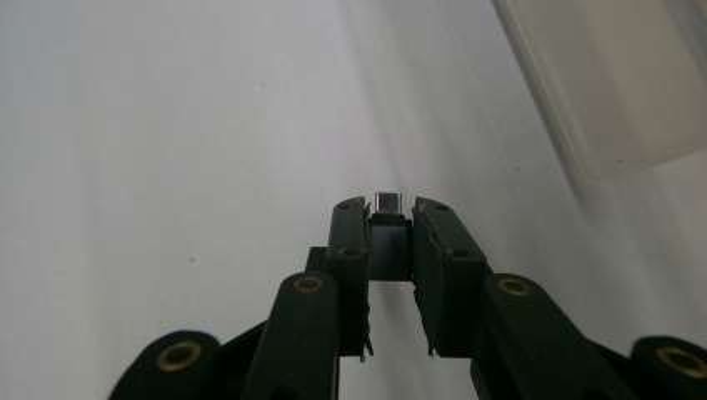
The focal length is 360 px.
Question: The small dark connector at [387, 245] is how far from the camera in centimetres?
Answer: Approx. 8.9 cm

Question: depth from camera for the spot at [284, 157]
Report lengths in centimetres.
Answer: Approx. 14.1 cm

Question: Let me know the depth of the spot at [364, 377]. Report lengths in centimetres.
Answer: Approx. 12.5 cm

